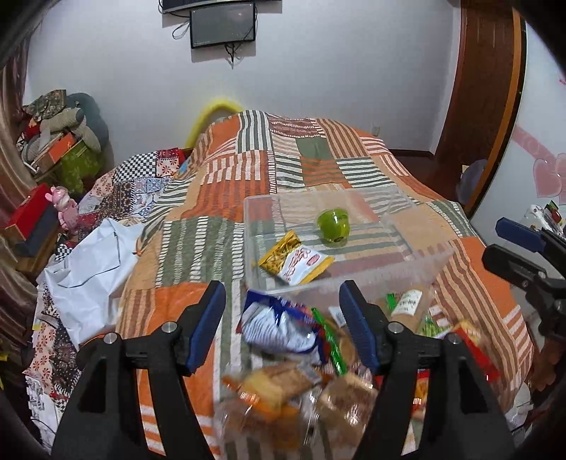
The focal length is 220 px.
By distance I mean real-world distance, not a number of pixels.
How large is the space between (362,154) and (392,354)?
68.3 centimetres

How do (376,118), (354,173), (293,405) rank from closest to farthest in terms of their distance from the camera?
(293,405), (354,173), (376,118)

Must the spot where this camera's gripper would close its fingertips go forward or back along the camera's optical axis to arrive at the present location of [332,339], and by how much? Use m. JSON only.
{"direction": "forward", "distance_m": 0.066}

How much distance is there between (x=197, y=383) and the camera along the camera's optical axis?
179mm

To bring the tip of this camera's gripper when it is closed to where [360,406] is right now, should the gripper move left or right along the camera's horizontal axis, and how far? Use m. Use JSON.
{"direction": "right", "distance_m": 0.061}

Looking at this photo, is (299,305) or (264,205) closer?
(299,305)

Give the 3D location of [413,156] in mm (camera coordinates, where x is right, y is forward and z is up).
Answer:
(1402, 1960, 779)

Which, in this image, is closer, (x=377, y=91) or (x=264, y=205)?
(x=264, y=205)

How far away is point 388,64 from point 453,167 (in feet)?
3.930

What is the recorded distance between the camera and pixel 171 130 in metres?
1.289

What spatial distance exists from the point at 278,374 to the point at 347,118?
180.8cm

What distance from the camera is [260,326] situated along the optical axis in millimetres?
184

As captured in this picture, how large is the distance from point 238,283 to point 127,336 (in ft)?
0.660

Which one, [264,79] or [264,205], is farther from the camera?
[264,79]

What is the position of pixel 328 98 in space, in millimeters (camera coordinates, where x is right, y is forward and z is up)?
(338, 1401, 977)

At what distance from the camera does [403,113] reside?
157.6 centimetres

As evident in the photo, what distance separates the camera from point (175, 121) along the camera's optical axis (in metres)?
1.253

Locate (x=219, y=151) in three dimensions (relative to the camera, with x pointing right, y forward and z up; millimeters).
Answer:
(-189, 590, 224)

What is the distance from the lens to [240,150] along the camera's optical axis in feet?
1.862

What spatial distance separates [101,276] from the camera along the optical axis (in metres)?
0.420

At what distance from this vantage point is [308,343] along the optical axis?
178 mm

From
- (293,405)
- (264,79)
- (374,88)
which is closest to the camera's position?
(293,405)

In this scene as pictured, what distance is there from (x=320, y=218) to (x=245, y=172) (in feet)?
0.914

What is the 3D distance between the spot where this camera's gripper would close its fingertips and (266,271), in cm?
16.8

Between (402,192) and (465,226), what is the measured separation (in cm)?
19.6

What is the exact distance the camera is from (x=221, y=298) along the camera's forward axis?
102 millimetres

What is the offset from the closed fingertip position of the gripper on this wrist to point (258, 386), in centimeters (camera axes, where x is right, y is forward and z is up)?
(-1.9, -0.3, -8.1)
